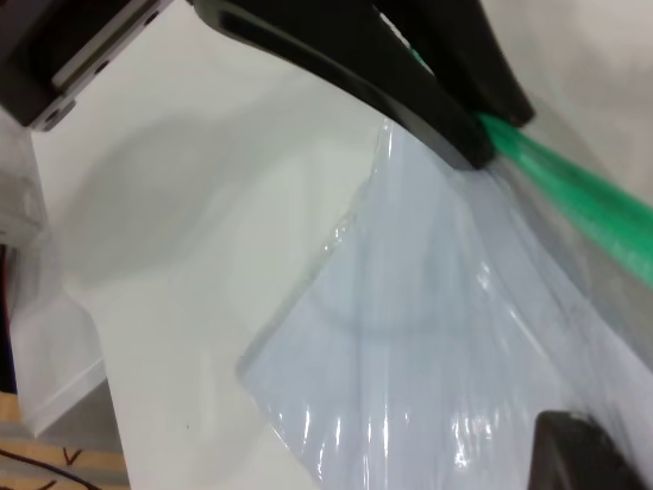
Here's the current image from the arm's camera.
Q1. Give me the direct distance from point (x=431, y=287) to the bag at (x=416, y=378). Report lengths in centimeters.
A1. ~4.2 cm

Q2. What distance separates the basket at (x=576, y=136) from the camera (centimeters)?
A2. no basket in view

